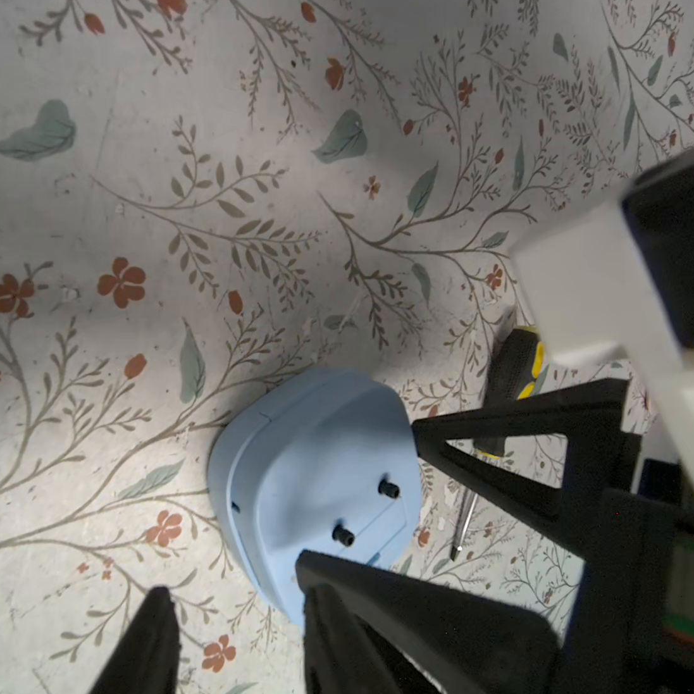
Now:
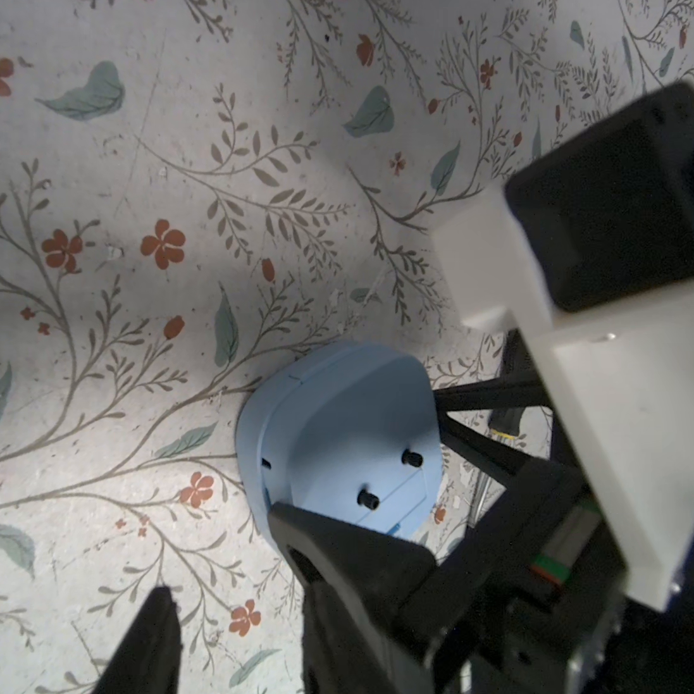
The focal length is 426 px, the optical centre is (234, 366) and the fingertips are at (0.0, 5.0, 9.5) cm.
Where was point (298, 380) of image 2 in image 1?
[268, 417]
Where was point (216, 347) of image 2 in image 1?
[181, 383]
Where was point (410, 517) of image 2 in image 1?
[391, 545]
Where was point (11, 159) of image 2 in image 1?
out of view
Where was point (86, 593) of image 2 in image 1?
[48, 639]
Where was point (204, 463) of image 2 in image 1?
[171, 501]
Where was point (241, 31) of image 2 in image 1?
[201, 62]
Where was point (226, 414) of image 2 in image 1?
[193, 450]
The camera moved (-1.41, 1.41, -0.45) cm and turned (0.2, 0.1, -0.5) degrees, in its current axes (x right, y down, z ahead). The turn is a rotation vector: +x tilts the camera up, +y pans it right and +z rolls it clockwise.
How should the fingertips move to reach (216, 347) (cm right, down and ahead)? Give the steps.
In image 1: (181, 383)
Lens distortion: small
Without the rotation = (181, 383) rotated by (-0.2, -0.1, 0.5) degrees = (180, 384)
Disparity in y = 384 − 347 = 37 px
Pixels from centre = 384 − 366 = 18 px
Depth = (focal length × move down − pixels from centre × move ahead) / disparity = (426 × 1.41 − 18 × (-0.45)) / 37 = (600.66 − (-8.1)) / 37 = 608.76 / 37 = 16.5 cm
Right of the camera = (x − centre x) × depth / focal length = (216 − 234) × 16.5 / 426 = -0.7 cm
Down from the camera = (y − centre y) × depth / focal length = (347 − 366) × 16.5 / 426 = -0.7 cm
Offset = (right, down, depth) − fingertips = (-0.7, -0.7, 16.5) − (0.0, 5.0, 9.5) = (-0.7, -5.7, 7.0) cm
Between the fingers? no
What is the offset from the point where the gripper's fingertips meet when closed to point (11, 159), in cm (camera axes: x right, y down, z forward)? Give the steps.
In image 1: out of view, so can't triangulate
Depth by eye ≈ 12.9 cm
Right of the camera ≈ -6.8 cm
Down from the camera ≈ -5.9 cm
Offset = (right, down, depth) − fingertips = (-6.8, -5.9, 12.9) − (0.0, 5.0, 9.5) = (-6.8, -10.9, 3.4) cm
Between the fingers? no
